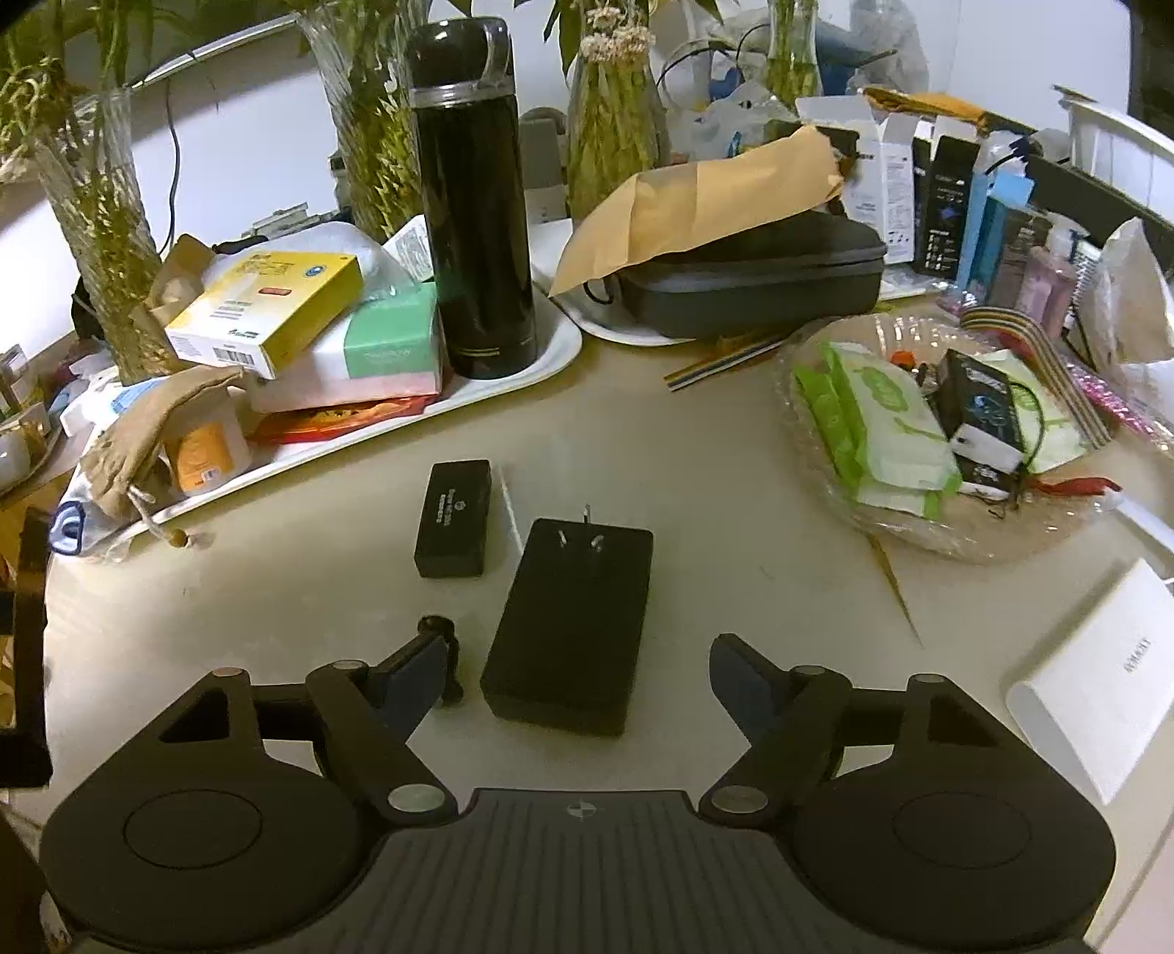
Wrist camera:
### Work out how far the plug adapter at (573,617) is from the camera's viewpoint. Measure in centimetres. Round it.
21 cm

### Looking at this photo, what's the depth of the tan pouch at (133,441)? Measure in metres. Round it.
0.24 m

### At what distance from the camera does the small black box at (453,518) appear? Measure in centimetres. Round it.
27 cm

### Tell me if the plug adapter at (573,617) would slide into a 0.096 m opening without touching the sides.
yes

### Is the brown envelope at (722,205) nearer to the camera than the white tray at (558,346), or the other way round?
the brown envelope

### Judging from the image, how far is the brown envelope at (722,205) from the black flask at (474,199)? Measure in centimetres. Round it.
15 cm

